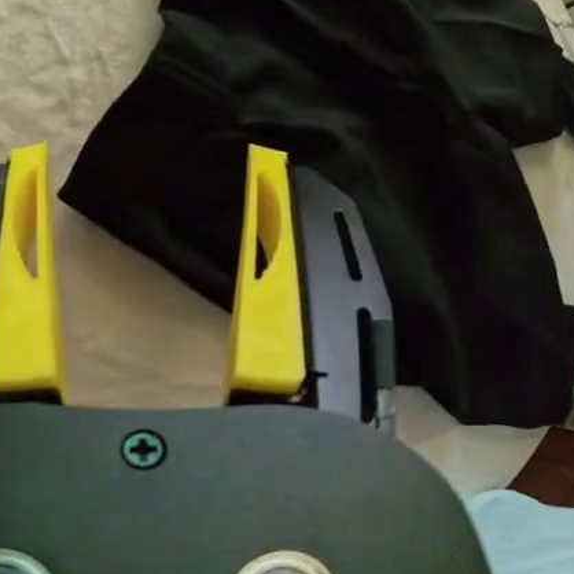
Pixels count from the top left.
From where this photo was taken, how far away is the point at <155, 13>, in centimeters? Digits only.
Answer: 21.7
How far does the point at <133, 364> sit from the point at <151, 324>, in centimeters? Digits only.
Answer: 3.0
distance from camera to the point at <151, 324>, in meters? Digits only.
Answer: 0.251
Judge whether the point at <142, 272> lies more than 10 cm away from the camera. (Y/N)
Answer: Y
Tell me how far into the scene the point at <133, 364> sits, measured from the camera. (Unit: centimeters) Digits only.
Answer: 24.9
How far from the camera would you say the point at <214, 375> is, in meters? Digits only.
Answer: 0.282
